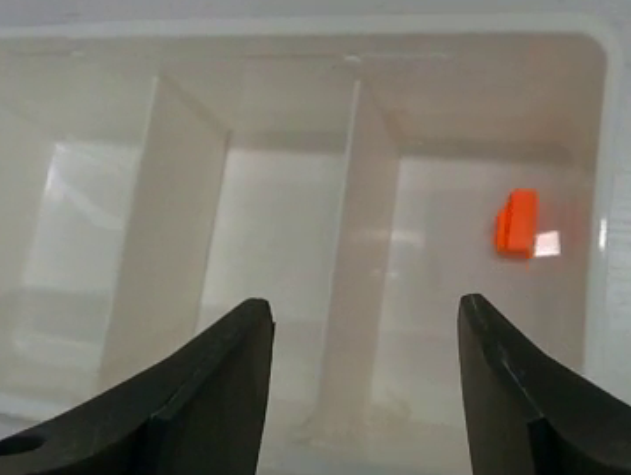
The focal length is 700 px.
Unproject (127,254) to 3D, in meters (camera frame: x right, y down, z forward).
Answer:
(-0.071, 0.006, 0.272)

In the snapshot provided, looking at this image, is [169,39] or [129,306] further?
[129,306]

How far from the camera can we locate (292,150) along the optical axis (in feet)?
1.069

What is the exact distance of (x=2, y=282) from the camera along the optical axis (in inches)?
14.20

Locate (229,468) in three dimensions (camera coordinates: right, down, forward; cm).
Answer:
(-1.4, 3.7, 11.4)

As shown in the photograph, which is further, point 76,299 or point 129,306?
point 76,299

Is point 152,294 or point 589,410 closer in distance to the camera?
point 589,410

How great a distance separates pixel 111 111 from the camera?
1.110 ft

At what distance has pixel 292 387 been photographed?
305 millimetres

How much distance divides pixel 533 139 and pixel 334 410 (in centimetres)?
13.2

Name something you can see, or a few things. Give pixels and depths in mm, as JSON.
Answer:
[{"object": "tray", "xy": [246, 29], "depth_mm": 240}]

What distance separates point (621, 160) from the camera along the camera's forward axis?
0.896ft

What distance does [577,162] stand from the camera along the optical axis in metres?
0.273

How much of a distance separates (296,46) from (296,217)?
0.319 ft

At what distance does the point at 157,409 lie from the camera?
0.297 feet

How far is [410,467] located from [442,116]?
0.450ft

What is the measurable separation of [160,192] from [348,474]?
0.474ft

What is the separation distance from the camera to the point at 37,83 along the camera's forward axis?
0.320 m
